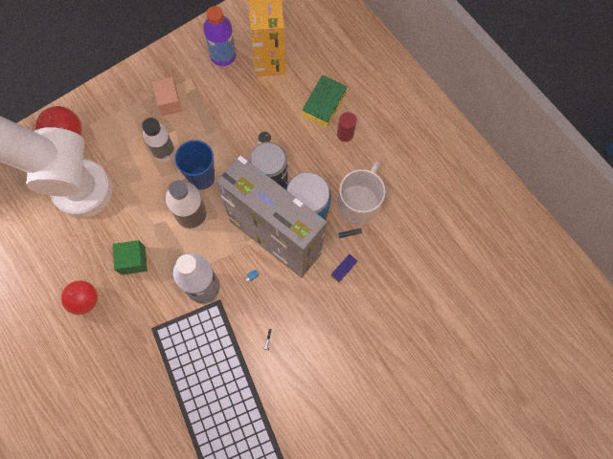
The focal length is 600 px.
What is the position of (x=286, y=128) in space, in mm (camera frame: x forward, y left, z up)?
(1175, 39, 199)

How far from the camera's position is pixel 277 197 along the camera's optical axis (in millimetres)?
910

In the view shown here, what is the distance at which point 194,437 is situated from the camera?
0.995 m

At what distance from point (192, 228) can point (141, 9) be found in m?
1.335

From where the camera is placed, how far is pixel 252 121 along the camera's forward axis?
1.177 meters

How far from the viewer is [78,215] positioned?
3.587 ft

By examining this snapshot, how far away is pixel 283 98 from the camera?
1193 mm

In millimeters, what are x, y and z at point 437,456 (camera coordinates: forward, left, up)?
(1008, -220, -384)

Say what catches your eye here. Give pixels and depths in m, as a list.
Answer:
- keyboard (215, 386): 1.016 m
- bottle (158, 140): 1.068 m
- box (272, 216): 0.901 m
- block (344, 268): 1.080 m

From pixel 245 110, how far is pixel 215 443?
2.048ft

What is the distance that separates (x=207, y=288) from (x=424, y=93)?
1.943 ft

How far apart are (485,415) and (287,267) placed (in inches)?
16.87

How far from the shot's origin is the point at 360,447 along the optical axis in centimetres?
101.0

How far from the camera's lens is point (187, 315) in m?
1.053

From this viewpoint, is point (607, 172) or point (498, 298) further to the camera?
point (498, 298)

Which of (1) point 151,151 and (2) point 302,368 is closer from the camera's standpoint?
(2) point 302,368

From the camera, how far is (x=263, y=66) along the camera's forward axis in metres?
1.171

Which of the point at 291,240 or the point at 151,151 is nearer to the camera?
the point at 291,240
